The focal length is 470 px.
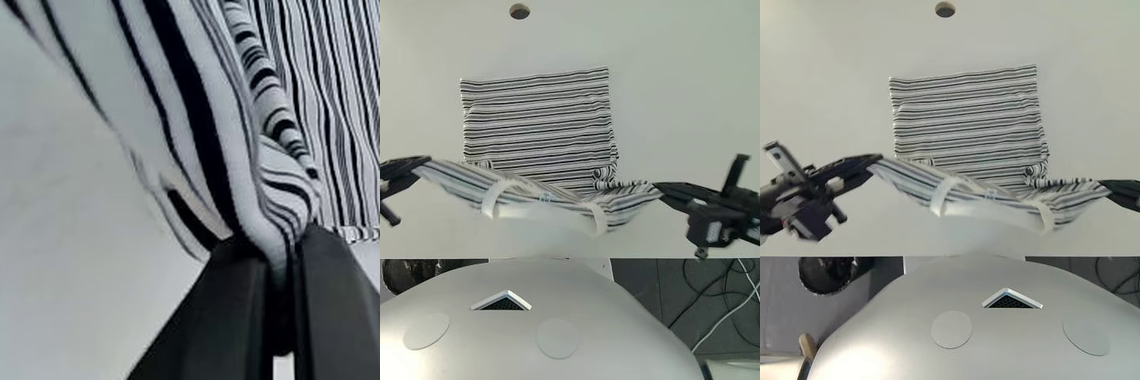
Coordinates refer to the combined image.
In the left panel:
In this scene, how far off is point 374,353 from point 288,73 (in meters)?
0.209

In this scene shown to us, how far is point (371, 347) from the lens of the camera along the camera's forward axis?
0.197 feet

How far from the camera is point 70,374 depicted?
0.641 feet

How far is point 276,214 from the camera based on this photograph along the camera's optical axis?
8.4cm

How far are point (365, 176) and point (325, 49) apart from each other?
0.255 feet

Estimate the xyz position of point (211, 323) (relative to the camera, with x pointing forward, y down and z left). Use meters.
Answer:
(0.069, 0.019, -0.003)

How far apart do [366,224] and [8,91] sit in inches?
7.14

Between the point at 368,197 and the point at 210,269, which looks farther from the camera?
the point at 368,197

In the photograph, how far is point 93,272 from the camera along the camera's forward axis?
0.670 ft

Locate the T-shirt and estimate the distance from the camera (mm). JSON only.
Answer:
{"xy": [258, 191], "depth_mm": 86}

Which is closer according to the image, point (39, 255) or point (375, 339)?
point (375, 339)

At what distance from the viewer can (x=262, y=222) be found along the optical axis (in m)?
0.083

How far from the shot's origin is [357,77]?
26.7 centimetres

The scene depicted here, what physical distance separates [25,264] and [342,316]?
0.513 feet

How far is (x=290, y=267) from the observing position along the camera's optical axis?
80 millimetres

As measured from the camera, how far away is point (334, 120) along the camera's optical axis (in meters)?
0.254

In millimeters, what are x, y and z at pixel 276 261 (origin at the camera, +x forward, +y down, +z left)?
(81, 13, -15)

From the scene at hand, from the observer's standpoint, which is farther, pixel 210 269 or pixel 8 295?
pixel 8 295
